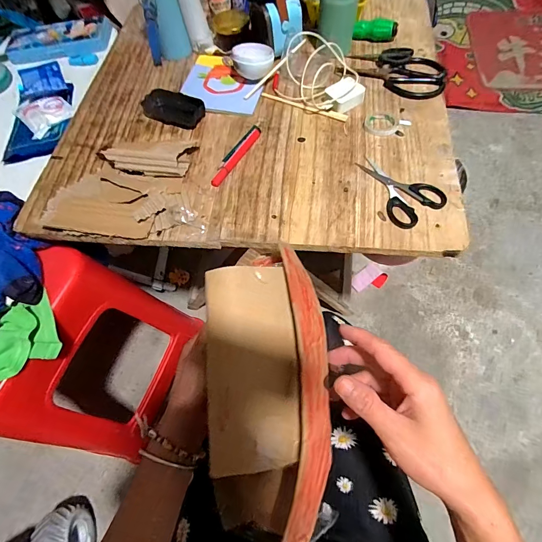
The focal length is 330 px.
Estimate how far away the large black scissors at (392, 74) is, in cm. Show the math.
Edges: (348, 55), (434, 97)
Physical size across the view ≈ 16.3 cm
Apparent size = √((434 − 348)² + (97 − 55)²) = 96 px
Depth = focal length × physical size ÷ apparent size = 330 × 16.3 ÷ 96 = 56.0 cm
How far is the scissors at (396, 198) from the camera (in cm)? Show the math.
Edges: (367, 158), (410, 229)
Physical size across the view ≈ 11.5 cm
Apparent size = √((410 − 367)² + (229 − 158)²) = 83 px
Depth = focal length × physical size ÷ apparent size = 330 × 11.5 ÷ 83 = 45.7 cm
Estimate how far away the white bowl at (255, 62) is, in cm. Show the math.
Edges: (230, 57), (274, 57)
Physical size across the view ≈ 7.7 cm
Apparent size = 274 − 230 = 44 px
Depth = focal length × physical size ÷ apparent size = 330 × 7.7 ÷ 44 = 57.8 cm
